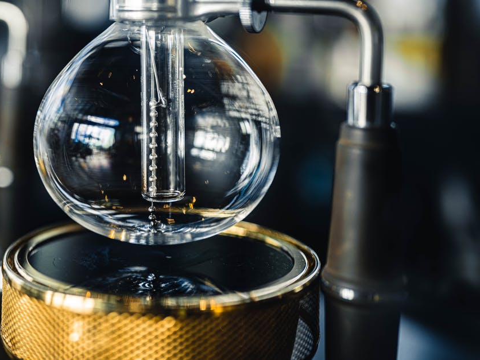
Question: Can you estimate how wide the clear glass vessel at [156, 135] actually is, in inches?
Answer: 3.9 inches.

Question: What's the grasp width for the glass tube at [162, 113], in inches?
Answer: 0.7 inches.

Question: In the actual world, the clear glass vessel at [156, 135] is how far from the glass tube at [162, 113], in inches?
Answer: 0.4 inches.

